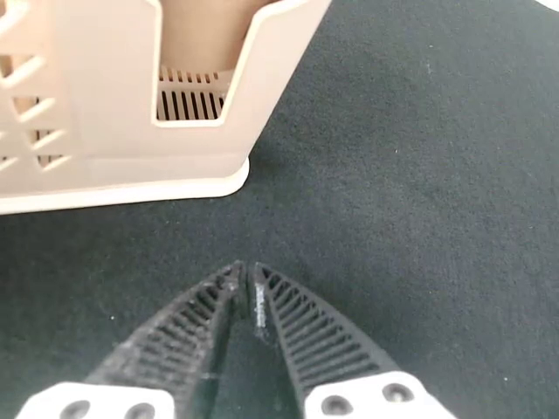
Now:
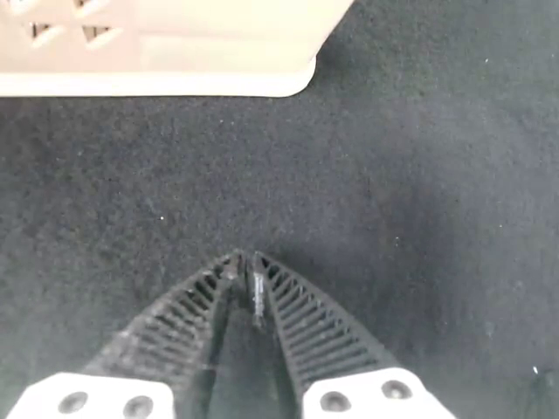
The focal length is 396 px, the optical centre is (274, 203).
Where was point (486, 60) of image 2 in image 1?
[396, 151]
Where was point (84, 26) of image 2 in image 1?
[39, 156]
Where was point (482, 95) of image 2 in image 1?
[396, 180]
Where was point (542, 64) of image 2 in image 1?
[444, 149]
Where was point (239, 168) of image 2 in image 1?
[186, 263]
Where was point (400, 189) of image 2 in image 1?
[335, 268]
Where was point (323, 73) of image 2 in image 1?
[256, 173]
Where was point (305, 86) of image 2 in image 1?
[241, 185]
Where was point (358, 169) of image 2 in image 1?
[296, 254]
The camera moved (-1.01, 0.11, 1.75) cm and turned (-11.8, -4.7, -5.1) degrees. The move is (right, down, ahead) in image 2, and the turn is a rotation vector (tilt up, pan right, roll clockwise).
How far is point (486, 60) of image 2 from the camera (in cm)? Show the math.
Match in image 1: (396, 151)
Lens distortion: small
Corrected for the turn = (396, 151) rotated by (11.8, 4.7, 5.1) degrees = (448, 75)
Shift in x = 448 - 486 = -38 px
Pixels from centre = 448 - 274 = 174 px
Depth = (focal length * move right - pixels from centre * move ahead) / shift = (396 * (-1.01) - 174 * 1.75) / (-38) = (-399.96 - 304.5) / (-38) = -704.46 / (-38) = 18.5 cm
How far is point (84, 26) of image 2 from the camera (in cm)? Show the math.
Match in image 1: (39, 156)
Lens distortion: small
Corrected for the turn = (39, 156) rotated by (11.8, 4.7, 5.1) degrees = (79, 54)
Shift in y = 54 - 26 = 28 px
Pixels from centre = 54 - 203 = -149 px
Depth = (focal length * move down - pixels from centre * move ahead) / shift = (396 * 0.11 - (-149) * 1.75) / 28 = (43.56 - (-260.75)) / 28 = 304.31 / 28 = 10.9 cm
